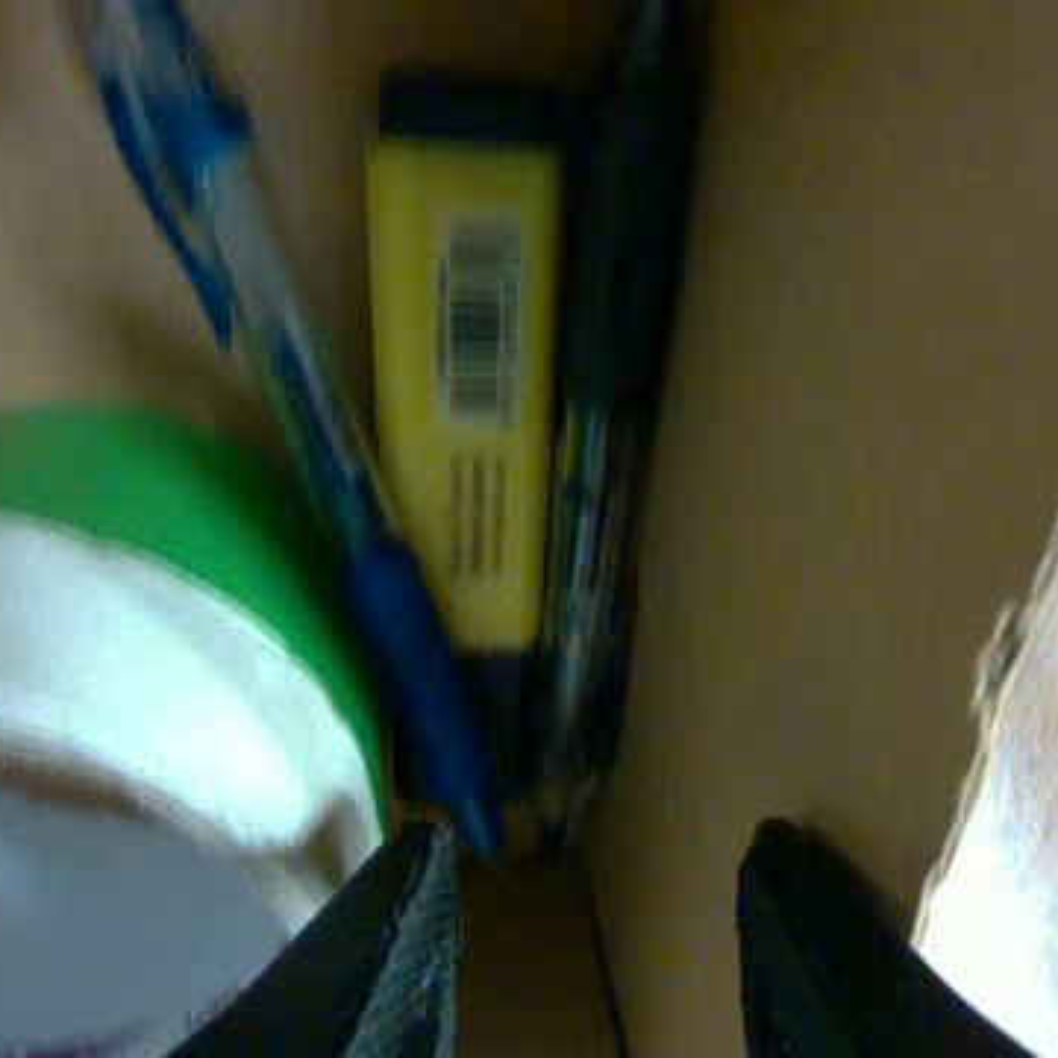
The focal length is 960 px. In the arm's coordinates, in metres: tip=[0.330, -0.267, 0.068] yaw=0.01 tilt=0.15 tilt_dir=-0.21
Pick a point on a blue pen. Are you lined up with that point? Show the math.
Blue pen: pixel (180, 119)
Spot straight below the gripper: (555, 568)
Offset right in the picture ≈ -0.045 m
Offset up in the picture ≈ 0.064 m
Picture right, in the arm's axes = (cos(yaw), sin(yaw)) = (cos(0.01), sin(0.01)) = (1.000, 0.010)
Picture up, in the arm's axes = (-sin(yaw), cos(yaw)) = (-0.010, 1.000)
Move = offset right * picture right + offset up * picture up = -0.045 * (1.000, 0.010) + 0.064 * (-0.010, 1.000) = (-0.046, 0.064) m
Goal = tip + move = (0.330, -0.267) + (-0.046, 0.064) = (0.284, -0.203) m
Distance to move = sqrt((-0.046)^2 + 0.064^2) = 0.079 m
Lined up (within 0.02 m)? 0.079 >= 0.02, so no
